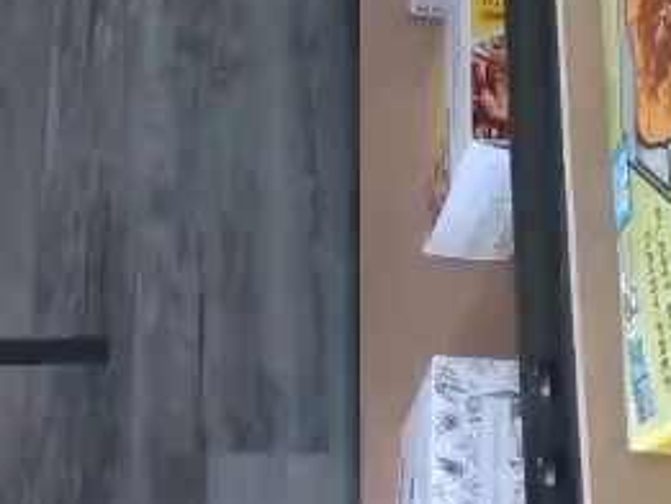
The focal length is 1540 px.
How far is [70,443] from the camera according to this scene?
1033mm

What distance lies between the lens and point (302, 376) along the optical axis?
1.050 meters

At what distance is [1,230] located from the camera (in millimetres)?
1074

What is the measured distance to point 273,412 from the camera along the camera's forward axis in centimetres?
104.2

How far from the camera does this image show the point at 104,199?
108.2cm

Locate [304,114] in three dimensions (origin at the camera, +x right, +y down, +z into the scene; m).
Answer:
(-0.022, -0.098, 1.105)

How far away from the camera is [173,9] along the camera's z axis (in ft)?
3.689

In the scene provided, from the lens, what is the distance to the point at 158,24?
3.677ft

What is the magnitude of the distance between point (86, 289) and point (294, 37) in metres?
0.239

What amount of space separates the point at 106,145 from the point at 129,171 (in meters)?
0.026

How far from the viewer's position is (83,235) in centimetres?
107.5

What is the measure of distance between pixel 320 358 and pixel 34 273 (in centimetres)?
20.7

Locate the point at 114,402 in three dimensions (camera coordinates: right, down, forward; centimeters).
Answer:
(-14.9, 10.1, 104.2)

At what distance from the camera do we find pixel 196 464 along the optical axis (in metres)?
1.032

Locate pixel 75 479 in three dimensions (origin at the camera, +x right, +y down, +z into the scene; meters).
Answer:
(-0.172, 0.151, 1.026)

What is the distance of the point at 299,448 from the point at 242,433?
0.039m

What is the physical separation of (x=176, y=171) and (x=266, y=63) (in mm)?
105

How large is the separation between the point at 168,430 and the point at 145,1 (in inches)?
12.49
